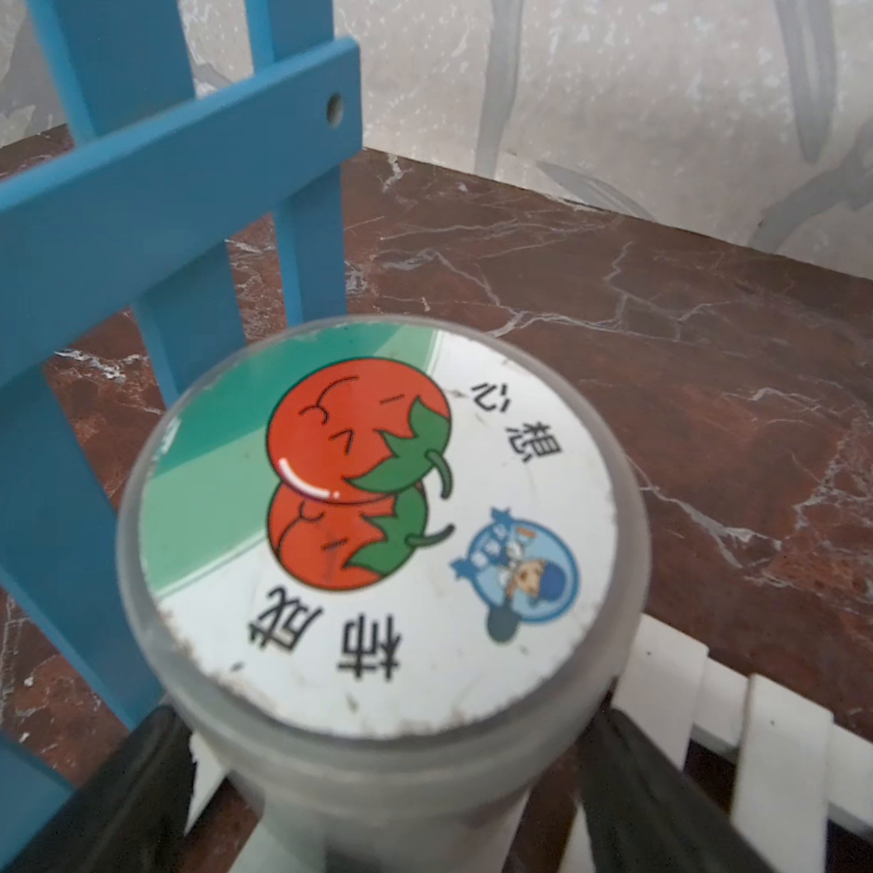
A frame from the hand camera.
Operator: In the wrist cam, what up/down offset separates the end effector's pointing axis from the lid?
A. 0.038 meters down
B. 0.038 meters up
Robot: B
